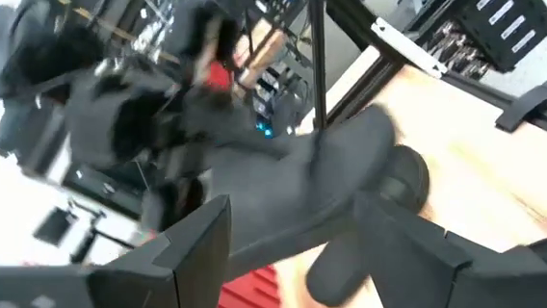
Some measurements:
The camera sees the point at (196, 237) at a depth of 71 mm.
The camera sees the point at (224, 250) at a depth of 94 mm.
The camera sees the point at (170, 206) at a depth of 254 mm.
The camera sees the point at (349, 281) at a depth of 416 mm.
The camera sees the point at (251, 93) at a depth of 1975 mm.
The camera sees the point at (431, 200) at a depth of 414 mm.
